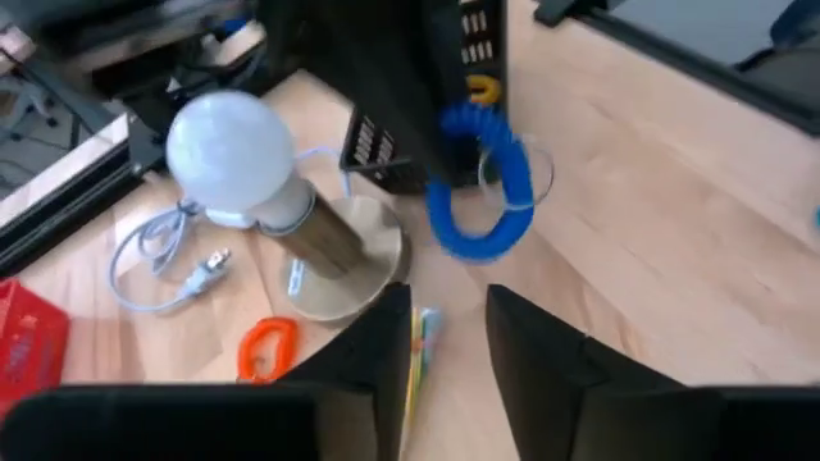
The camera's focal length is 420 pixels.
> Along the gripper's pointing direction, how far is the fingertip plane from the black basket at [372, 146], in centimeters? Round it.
Around 22 centimeters.
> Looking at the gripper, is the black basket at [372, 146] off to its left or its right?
Left.
